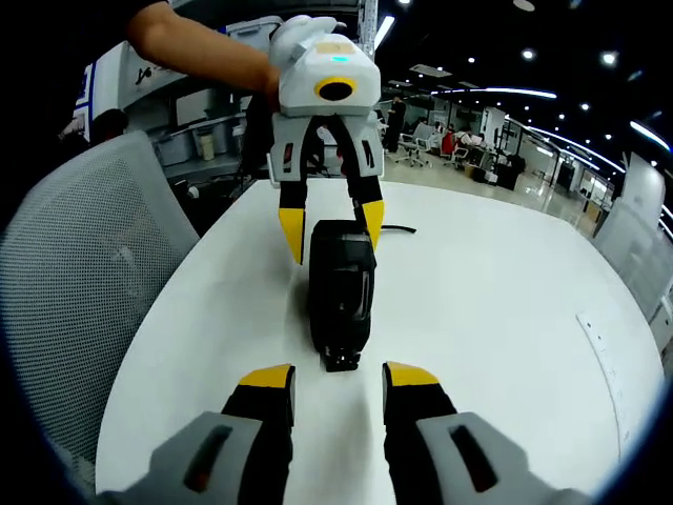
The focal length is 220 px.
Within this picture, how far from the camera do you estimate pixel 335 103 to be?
0.435ft

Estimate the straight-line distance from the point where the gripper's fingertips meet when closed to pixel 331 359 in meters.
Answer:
0.031

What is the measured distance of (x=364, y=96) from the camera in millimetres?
126

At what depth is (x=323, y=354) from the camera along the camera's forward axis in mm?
161

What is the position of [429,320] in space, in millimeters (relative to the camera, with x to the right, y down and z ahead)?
(85, 58, 197)

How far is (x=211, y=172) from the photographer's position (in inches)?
37.10

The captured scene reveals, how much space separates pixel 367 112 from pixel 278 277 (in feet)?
0.609

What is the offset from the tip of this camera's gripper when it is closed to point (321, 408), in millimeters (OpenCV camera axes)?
(-18, 42, 5)

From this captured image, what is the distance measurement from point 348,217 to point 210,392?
12.03 inches

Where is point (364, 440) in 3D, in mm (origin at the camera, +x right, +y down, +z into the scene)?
(16, 120, 112)

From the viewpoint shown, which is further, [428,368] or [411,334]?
[411,334]

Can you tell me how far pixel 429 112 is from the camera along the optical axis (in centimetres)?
457.4

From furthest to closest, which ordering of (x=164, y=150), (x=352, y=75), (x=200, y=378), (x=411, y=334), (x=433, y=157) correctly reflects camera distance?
(x=433, y=157) → (x=164, y=150) → (x=411, y=334) → (x=200, y=378) → (x=352, y=75)

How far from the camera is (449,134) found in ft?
13.447

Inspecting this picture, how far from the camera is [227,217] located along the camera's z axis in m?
0.345

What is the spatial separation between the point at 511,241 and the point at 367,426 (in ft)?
1.336

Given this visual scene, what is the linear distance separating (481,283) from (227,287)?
300mm

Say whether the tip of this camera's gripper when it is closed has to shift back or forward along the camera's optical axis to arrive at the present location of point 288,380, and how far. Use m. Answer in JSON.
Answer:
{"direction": "back", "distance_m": 0.040}

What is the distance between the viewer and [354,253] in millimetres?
142

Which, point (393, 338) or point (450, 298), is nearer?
point (393, 338)

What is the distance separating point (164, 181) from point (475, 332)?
1.415 feet

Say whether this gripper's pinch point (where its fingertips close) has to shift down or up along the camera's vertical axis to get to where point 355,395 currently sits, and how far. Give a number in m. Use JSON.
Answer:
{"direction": "down", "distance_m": 0.036}

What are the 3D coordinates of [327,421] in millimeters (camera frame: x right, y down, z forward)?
(-9, 110, 123)

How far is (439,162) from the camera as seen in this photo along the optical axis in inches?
178.15

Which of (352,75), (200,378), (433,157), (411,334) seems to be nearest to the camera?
(352,75)

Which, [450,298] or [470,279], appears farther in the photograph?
[470,279]

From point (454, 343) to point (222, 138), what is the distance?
1.412 meters
